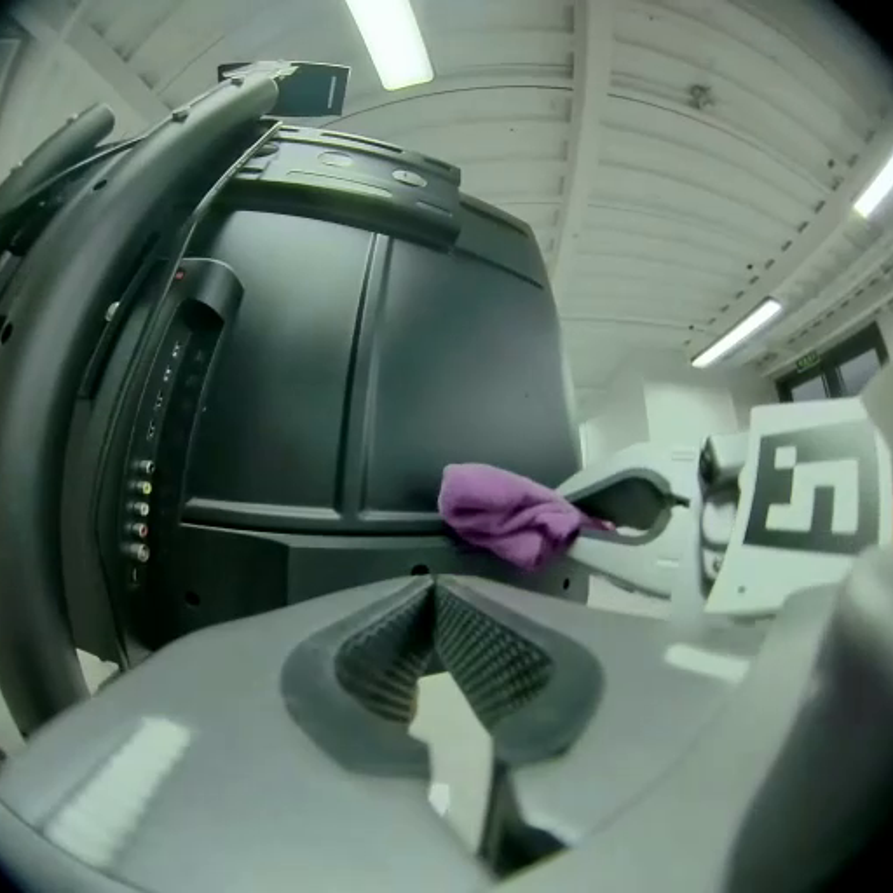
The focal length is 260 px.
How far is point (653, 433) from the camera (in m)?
2.37
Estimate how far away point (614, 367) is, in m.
2.97
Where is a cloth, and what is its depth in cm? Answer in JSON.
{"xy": [504, 511], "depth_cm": 16.4}
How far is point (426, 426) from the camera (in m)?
0.22
